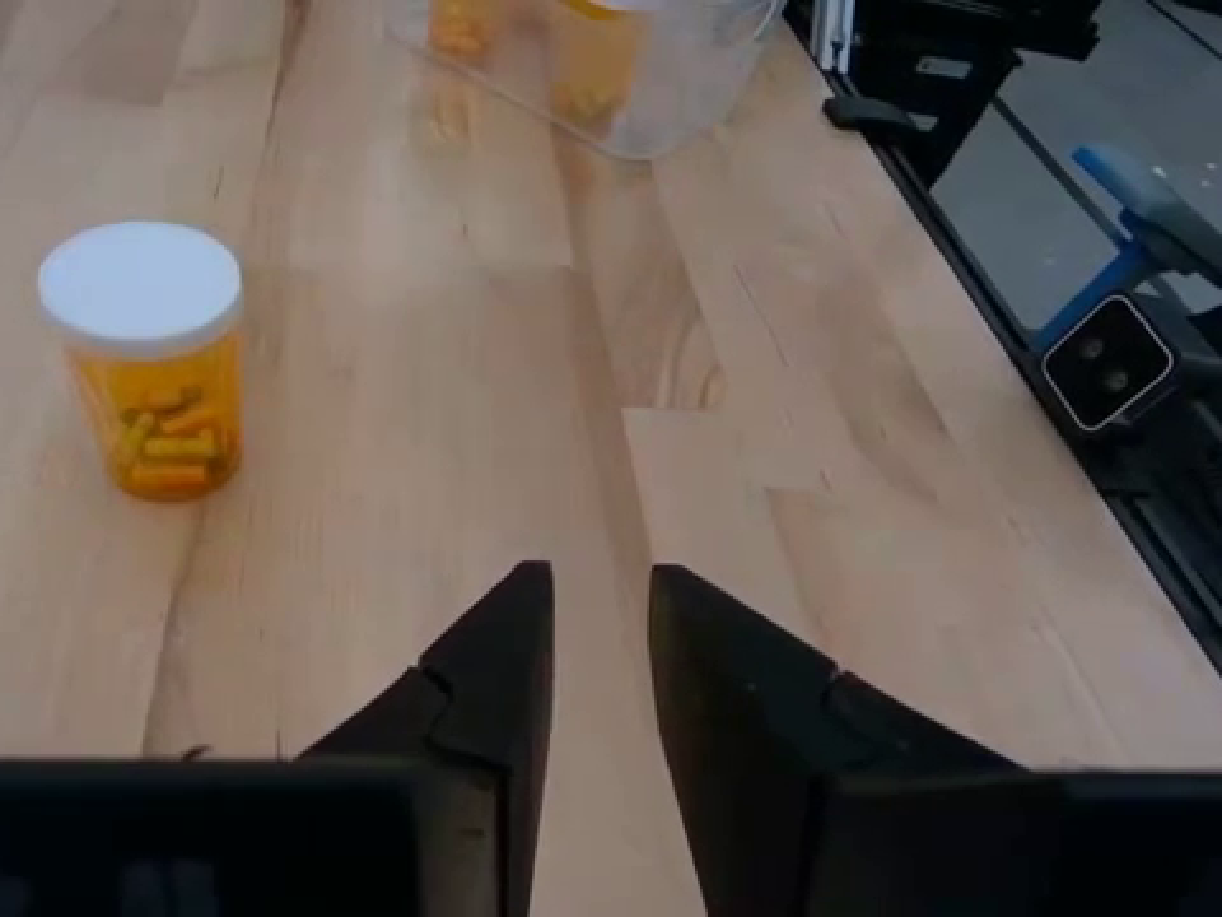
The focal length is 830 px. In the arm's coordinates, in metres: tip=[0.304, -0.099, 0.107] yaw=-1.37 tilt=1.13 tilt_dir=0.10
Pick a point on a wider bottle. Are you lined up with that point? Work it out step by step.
Wider bottle: pixel (148, 357)
Going straight down, the gripper lands at: (478, 886)
Error right in the picture ≈ -0.094 m
Error up in the picture ≈ 0.090 m
Picture right, in the arm's axes = (cos(yaw), sin(yaw)) = (cos(-1.37), sin(-1.37)) = (0.199, -0.980)
Picture up, in the arm's axes = (-sin(yaw), cos(yaw)) = (0.980, 0.199)
Move = error right × picture right + error up × picture up = -0.094 × (0.199, -0.980) + 0.090 × (0.980, 0.199) = (0.069, 0.110) m
Goal = tip + move = (0.304, -0.099) + (0.069, 0.110) = (0.373, 0.011) m
Length of the move = √(0.069² + 0.110²) = 0.130 m
Lined up (within 0.02 m)? 0.130 ≥ 0.02, so no
